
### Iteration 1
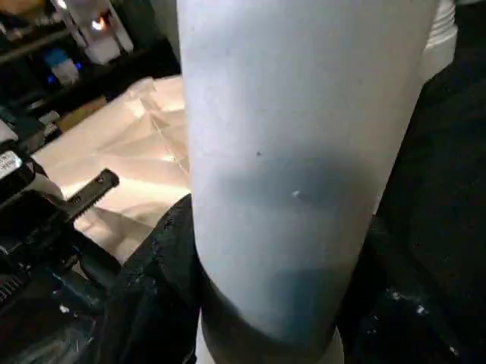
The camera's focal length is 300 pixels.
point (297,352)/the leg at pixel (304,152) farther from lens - Point (297,352)
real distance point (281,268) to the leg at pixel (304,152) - 2.5 cm
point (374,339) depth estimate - 6.5 cm
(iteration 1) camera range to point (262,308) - 6.6 cm
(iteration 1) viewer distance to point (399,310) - 6.0 cm

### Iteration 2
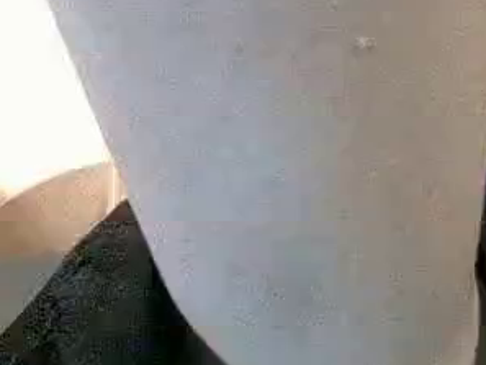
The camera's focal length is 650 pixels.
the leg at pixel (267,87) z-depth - 5.1 cm

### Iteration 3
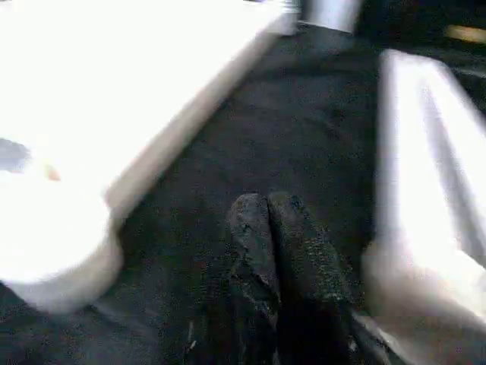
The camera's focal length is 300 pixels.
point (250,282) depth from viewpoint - 7.9 cm
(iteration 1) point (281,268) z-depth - 6.1 cm
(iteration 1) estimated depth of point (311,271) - 6.2 cm
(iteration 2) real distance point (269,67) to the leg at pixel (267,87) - 0.2 cm
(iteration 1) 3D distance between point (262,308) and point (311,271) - 1.4 cm
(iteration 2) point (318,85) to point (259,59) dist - 0.5 cm
